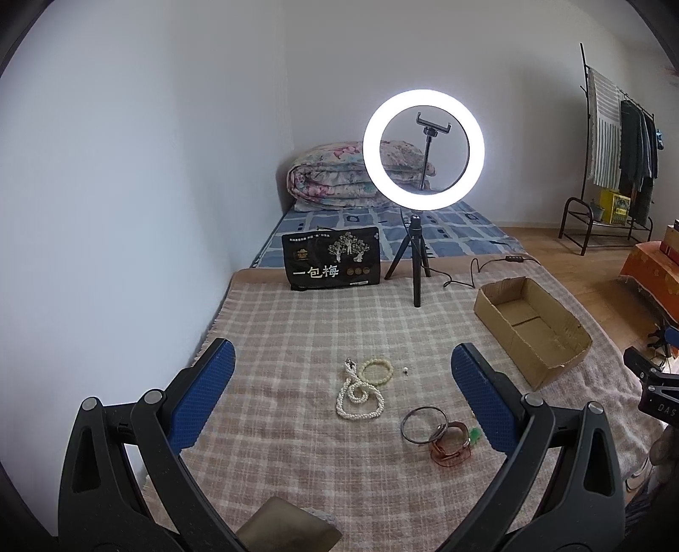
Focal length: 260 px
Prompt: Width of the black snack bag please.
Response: Approx. 14.8 cm.

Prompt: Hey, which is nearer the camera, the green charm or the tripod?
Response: The green charm.

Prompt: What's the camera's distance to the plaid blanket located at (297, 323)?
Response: Approx. 55.3 cm.

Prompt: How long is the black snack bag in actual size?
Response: Approx. 23.8 cm.

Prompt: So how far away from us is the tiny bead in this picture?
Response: Approx. 42.2 cm.

